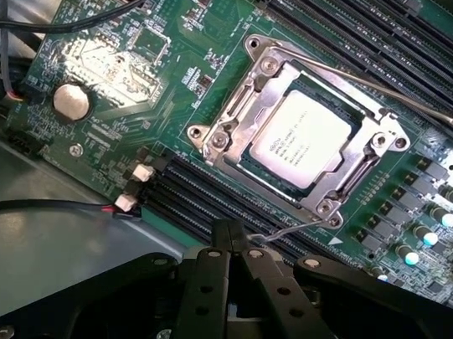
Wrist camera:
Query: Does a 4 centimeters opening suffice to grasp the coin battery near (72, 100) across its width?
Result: yes
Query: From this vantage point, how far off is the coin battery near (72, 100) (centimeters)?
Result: 17.8 centimeters from the camera.
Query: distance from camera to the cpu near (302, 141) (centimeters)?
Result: Estimated at 17.0 centimeters.
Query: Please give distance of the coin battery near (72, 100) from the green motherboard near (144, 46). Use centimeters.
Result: 4.9 centimeters
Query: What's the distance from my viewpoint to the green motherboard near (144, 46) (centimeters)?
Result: Roughly 17.3 centimeters.
